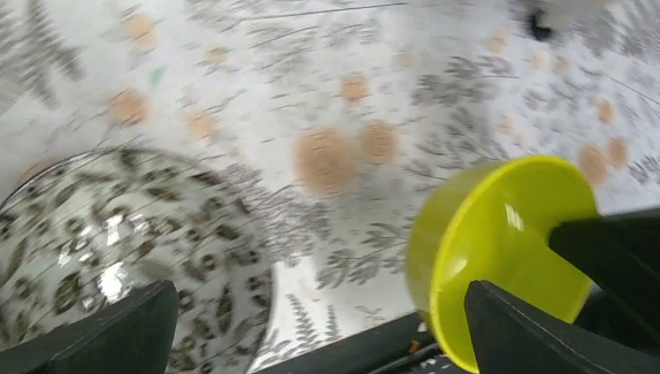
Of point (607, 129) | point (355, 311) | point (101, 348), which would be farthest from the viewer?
point (607, 129)

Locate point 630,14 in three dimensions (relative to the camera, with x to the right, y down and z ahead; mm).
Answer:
(287, -164, 479)

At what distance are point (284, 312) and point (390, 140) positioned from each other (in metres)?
0.132

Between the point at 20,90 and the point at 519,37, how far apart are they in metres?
0.349

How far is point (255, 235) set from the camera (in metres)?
0.223

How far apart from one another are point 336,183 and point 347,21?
0.350 ft

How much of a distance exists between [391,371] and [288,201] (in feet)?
0.426

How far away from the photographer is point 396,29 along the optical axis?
1.132ft

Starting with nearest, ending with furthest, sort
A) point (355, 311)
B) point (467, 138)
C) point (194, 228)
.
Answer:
1. point (194, 228)
2. point (355, 311)
3. point (467, 138)

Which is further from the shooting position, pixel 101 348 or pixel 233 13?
pixel 233 13

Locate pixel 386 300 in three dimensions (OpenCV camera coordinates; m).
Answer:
(0.037, 0.074, 0.316)

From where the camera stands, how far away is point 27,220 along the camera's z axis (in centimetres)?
19.5

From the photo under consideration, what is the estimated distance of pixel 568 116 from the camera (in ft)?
1.381

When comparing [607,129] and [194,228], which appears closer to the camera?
[194,228]

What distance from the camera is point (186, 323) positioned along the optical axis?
0.791 feet

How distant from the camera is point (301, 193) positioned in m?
0.298

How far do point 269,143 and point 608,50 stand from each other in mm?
348

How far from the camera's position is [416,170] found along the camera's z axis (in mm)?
340

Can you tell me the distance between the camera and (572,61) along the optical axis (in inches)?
16.96

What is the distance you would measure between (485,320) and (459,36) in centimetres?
28.8

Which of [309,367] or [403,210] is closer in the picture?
[309,367]

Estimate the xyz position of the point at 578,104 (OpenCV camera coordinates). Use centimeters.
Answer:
(21.5, -7.1, 42.9)

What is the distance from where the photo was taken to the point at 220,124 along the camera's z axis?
0.918 ft
